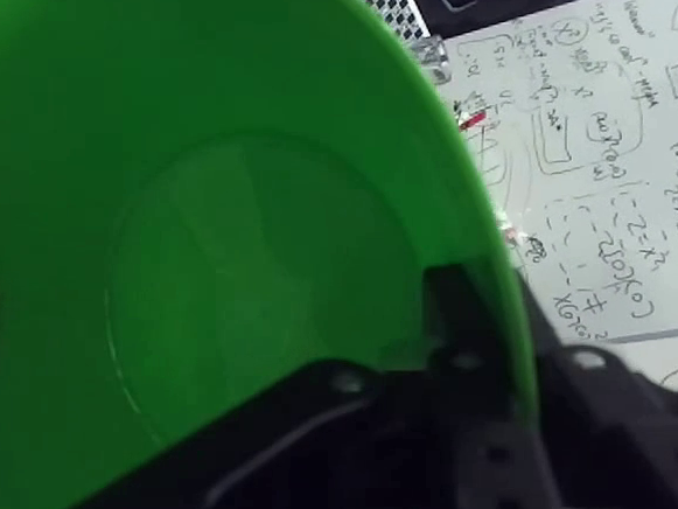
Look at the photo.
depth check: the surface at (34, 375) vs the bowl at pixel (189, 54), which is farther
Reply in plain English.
Out of the surface at (34, 375) and the bowl at pixel (189, 54), the one further from the camera is the surface at (34, 375).

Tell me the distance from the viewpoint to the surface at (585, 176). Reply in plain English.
Measured from the camera, the surface at (585, 176) is 163.5 cm away.

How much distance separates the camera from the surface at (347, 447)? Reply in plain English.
From the lens, the surface at (347, 447) is about 11.7 cm away.

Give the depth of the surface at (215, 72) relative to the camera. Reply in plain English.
The surface at (215, 72) lies at roughly 18.5 cm from the camera.

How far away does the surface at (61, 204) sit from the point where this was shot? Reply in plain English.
The z-distance from the camera to the surface at (61, 204) is 21.4 cm.

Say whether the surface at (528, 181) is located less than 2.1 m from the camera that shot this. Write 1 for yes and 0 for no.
1

